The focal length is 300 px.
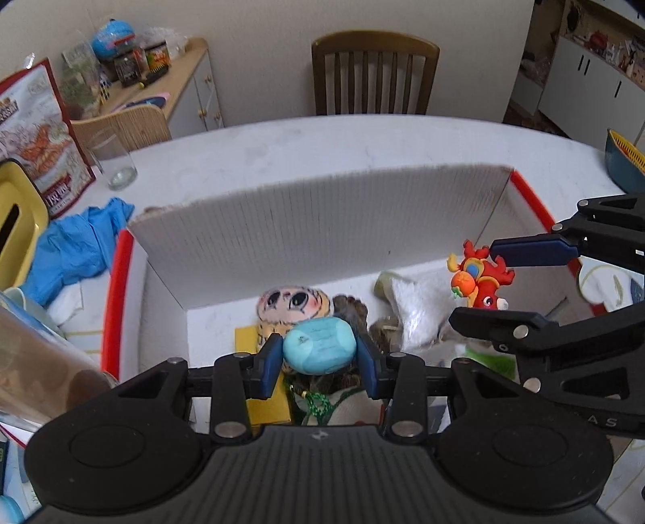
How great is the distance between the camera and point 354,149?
373 millimetres

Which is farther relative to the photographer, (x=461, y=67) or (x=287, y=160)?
(x=461, y=67)

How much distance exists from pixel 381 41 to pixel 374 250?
3.054ft

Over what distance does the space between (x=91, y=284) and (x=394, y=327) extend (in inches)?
12.13

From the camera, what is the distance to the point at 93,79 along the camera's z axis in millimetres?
437

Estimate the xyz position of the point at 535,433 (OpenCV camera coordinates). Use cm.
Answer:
(4.8, 3.7, 4.6)

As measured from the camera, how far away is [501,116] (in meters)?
1.134

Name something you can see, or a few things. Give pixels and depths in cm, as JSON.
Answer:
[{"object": "pale blue oval soap", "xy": [319, 350], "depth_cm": 13.6}, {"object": "yellow card", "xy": [271, 408], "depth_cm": 15.7}, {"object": "open white box", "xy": [322, 217], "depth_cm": 19.7}, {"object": "wooden chair", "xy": [376, 44], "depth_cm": 78.4}, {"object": "toy", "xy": [479, 282], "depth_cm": 15.4}, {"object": "blue cloth", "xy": [76, 246], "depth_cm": 24.7}]

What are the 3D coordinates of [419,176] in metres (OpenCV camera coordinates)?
(0.066, -0.060, 0.184)

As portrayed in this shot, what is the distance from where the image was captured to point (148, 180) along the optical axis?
0.354 meters

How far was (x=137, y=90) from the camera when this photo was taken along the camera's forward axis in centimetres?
52.5

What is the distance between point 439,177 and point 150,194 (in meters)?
0.336

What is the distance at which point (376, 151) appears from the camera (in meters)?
0.371

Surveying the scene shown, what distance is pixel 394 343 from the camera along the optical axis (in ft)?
0.658

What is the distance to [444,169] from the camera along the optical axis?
0.181m

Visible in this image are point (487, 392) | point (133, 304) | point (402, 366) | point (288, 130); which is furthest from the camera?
point (288, 130)

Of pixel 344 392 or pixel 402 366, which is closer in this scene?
pixel 402 366

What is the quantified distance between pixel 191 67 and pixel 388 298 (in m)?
0.733
